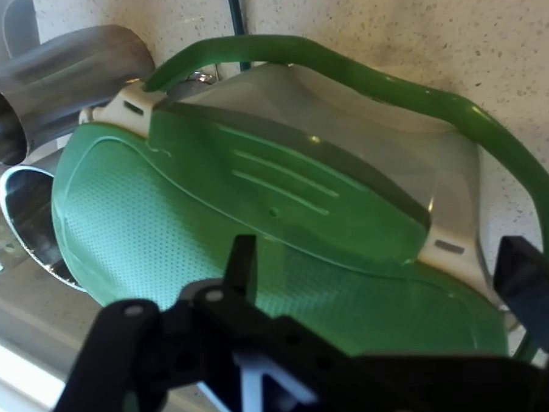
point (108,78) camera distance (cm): 42
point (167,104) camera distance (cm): 18
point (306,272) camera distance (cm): 17
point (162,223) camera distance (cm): 19
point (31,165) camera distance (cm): 47
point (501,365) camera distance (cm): 9
